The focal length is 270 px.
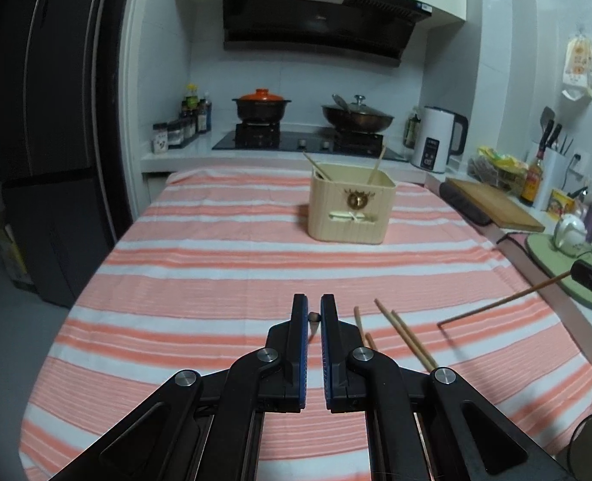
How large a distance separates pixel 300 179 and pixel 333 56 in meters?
0.838

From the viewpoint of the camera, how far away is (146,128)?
2.587ft

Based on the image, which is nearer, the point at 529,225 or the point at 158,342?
the point at 158,342

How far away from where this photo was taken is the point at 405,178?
87.8 cm

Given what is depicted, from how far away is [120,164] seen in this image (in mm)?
719

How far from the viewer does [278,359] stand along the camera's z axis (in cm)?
7.2

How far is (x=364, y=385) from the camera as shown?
64mm

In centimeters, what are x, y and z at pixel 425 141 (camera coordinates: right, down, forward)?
(46.9, -36.1, 83.7)

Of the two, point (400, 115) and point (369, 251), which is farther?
point (400, 115)

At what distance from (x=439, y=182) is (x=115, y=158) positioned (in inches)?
43.28

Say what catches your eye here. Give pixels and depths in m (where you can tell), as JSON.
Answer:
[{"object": "orange-and-white striped cloth", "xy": [210, 277], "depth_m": 0.408}, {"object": "cream utensil holder", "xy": [352, 207], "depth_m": 0.485}, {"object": "wooden chopstick", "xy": [314, 316]}]

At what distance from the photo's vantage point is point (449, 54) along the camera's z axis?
2.892ft

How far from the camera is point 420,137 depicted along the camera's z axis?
0.856 metres

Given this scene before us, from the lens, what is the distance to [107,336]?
0.278 m

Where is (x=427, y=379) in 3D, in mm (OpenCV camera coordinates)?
(37, 40, 62)

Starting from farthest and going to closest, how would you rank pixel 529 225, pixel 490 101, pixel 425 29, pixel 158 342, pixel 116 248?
pixel 425 29 > pixel 490 101 > pixel 529 225 > pixel 116 248 > pixel 158 342

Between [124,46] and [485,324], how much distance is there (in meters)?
1.126

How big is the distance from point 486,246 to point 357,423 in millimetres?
540
